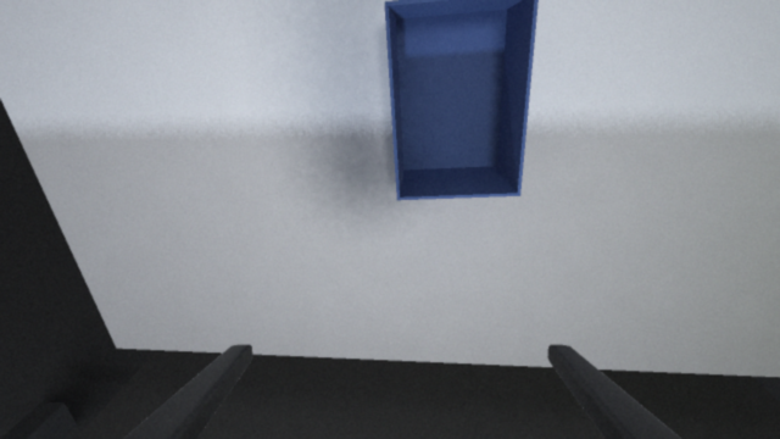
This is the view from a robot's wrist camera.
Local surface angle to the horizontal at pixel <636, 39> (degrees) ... 0
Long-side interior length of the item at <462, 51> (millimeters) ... 169
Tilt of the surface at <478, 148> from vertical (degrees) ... 90
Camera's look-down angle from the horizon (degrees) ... 65
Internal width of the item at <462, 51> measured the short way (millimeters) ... 117
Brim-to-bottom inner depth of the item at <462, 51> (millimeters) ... 99
